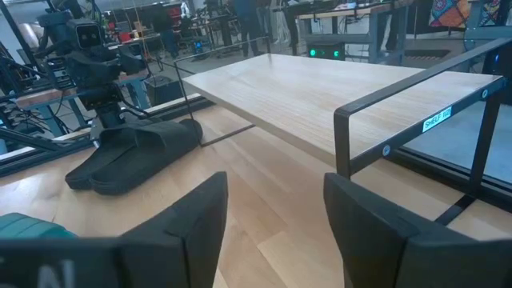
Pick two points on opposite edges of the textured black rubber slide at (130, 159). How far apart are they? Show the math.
True size: about 22.2 cm
Edge pixels: (92, 185), (189, 121)
Size in pixels = sqrt((189 - 92)^2 + (185 - 121)^2) = 116 px
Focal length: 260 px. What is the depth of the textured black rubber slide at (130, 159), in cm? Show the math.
Distance from the camera = focal length * true size / size in pixels = 260 * 22.2 / 116 = 49.8 cm
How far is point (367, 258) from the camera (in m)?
0.074
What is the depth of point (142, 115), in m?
0.741
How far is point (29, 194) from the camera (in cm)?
49.3
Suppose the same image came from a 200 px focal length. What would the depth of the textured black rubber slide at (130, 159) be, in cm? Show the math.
Distance from the camera = focal length * true size / size in pixels = 200 * 22.2 / 116 = 38.3 cm
